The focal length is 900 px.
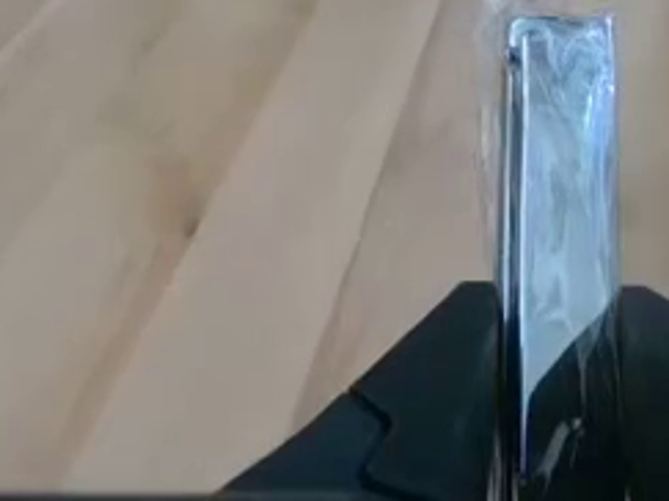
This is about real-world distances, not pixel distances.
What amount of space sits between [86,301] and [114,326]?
12 mm

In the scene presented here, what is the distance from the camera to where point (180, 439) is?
0.230m

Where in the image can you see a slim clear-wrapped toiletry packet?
(546, 254)

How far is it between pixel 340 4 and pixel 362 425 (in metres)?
0.299

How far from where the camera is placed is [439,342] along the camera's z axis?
0.285ft

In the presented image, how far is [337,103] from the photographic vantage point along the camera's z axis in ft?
1.018

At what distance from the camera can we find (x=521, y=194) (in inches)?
4.17

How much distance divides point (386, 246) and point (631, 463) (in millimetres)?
181

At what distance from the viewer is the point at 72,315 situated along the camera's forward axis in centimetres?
25.3

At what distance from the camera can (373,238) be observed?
272mm

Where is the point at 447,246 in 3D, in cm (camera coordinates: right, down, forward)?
(3.5, -0.1, 27.1)

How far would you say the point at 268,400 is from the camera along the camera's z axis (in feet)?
0.777

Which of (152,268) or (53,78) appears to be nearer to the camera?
(152,268)

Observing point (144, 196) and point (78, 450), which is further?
point (144, 196)

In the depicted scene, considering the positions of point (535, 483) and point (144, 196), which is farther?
point (144, 196)

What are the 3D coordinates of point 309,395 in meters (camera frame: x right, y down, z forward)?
(-0.005, 0.036, 0.238)

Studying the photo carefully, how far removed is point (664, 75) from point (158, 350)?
21.3 cm

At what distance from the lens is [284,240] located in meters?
0.270
